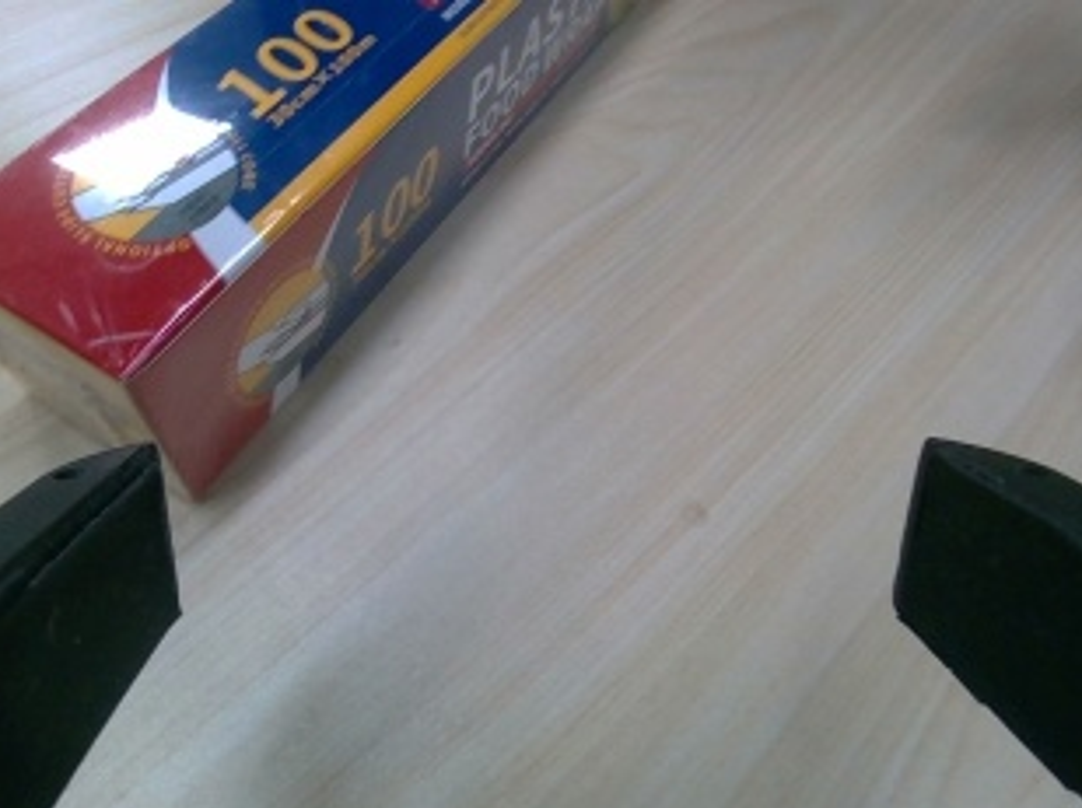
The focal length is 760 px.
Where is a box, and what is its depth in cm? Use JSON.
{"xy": [162, 260], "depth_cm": 13.6}
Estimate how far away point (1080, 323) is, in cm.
22.4
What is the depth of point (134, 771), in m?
0.14
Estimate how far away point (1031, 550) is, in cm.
7.3
